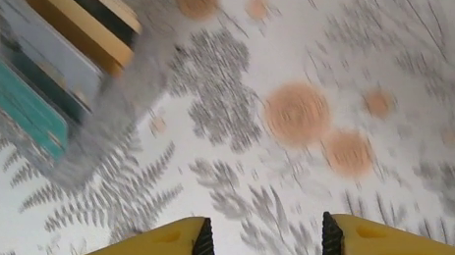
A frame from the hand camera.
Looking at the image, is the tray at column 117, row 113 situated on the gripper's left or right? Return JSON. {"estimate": "left"}
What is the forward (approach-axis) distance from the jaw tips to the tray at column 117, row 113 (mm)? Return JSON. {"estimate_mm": 150}
